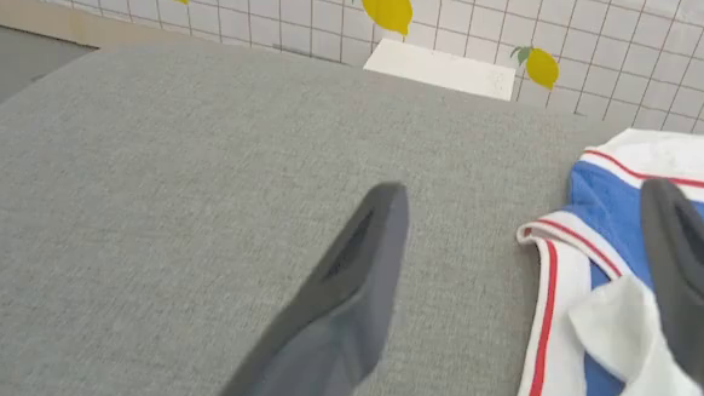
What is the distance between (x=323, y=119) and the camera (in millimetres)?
375

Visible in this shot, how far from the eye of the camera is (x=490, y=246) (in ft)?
0.943

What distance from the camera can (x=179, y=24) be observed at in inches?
41.17

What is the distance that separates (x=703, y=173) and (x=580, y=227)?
10.8 centimetres

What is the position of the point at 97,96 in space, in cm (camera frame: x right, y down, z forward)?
(-15.3, -6.4, 40.3)

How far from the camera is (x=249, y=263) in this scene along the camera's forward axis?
0.919ft

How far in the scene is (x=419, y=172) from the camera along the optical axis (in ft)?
1.095

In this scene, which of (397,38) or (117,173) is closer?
(117,173)

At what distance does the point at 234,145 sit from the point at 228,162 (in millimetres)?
16

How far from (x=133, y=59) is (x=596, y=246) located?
0.343 m

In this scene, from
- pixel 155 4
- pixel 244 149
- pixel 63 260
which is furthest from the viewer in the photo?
pixel 155 4

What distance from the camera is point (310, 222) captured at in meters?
0.301

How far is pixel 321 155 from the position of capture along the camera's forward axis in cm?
34.2

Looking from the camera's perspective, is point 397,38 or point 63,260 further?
point 397,38

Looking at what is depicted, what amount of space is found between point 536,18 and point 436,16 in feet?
0.510

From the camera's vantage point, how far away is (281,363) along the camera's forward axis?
0.077 meters

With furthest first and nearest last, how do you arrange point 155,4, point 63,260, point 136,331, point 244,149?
point 155,4, point 244,149, point 63,260, point 136,331

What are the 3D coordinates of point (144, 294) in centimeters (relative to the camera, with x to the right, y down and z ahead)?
(-8.2, 3.8, 26.8)

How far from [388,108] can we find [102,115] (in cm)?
16.6

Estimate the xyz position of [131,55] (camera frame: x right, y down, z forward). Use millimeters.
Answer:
(-152, -103, 457)

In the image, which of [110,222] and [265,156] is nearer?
[110,222]

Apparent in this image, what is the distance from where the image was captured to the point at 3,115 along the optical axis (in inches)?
15.30

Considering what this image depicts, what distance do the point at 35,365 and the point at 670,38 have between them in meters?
0.851
